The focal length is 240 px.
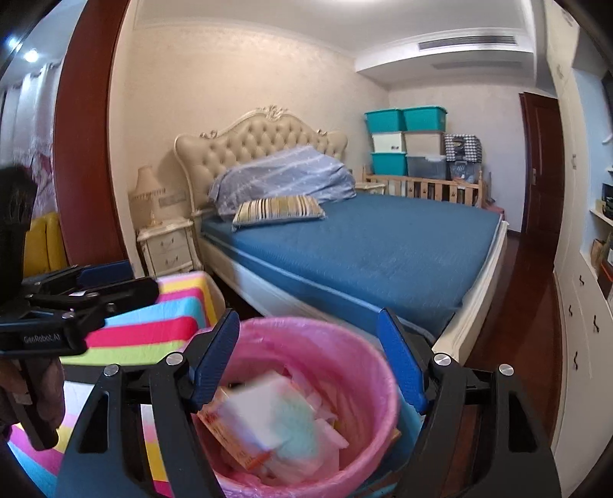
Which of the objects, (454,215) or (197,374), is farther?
(454,215)

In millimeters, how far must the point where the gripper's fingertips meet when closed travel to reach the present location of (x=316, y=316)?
767

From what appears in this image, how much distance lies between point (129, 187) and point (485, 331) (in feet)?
9.46

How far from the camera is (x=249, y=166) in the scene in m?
1.73

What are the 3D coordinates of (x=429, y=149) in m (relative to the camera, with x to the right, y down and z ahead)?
(1.526, -1.323, 2.504)

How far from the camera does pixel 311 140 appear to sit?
8.185ft

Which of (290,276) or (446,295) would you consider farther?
(290,276)

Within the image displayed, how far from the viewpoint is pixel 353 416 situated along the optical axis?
25.4cm

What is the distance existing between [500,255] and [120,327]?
1.57m

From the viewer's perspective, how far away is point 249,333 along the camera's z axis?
0.932 feet

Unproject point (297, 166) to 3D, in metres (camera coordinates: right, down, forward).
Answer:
(-0.096, -0.734, 1.887)

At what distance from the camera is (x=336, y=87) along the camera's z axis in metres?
2.70

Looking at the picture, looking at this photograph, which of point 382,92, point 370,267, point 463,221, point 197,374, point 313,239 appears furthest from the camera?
point 382,92

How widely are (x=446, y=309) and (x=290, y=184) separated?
1.56 metres

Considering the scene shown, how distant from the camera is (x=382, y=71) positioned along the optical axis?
2.73m

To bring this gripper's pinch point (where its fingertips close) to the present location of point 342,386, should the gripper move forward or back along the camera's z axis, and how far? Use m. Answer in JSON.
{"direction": "forward", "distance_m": 0.159}

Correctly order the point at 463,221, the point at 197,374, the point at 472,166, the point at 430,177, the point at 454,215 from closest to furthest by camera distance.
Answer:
the point at 197,374 < the point at 463,221 < the point at 454,215 < the point at 472,166 < the point at 430,177

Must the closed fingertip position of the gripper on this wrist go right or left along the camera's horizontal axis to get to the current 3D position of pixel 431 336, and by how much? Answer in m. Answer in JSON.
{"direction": "right", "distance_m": 0.321}

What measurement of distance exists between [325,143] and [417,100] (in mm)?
2091

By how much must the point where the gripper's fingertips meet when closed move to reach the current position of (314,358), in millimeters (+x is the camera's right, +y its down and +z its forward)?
(7, 102, 165)

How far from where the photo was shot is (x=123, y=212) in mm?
1197

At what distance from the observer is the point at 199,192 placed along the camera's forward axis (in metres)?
1.88

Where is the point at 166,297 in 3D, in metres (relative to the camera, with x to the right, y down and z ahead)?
(-0.290, 0.088, 0.417)

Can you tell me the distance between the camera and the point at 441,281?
0.63 meters

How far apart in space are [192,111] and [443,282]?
2314 millimetres

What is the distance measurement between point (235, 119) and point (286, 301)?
1.94m

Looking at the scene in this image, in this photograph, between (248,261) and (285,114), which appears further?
(285,114)
